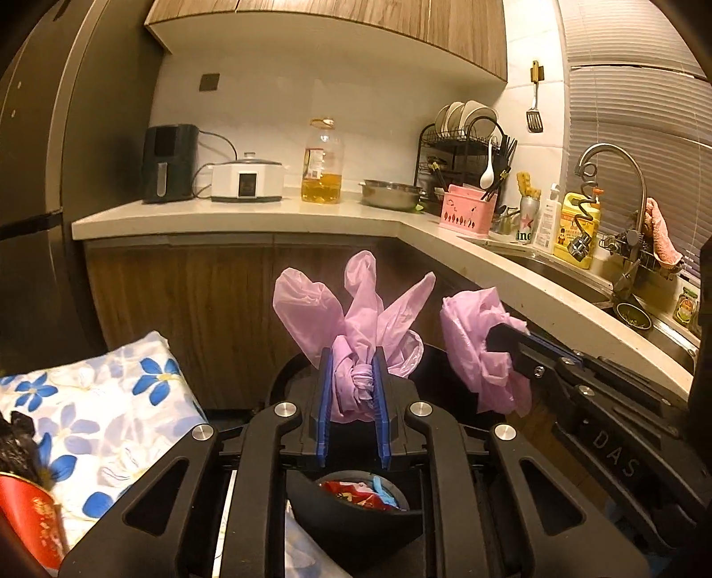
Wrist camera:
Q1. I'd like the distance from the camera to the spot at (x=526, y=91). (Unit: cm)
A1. 75.6

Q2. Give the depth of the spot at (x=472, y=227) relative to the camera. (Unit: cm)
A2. 71.0

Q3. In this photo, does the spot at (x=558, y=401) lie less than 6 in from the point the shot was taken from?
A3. yes

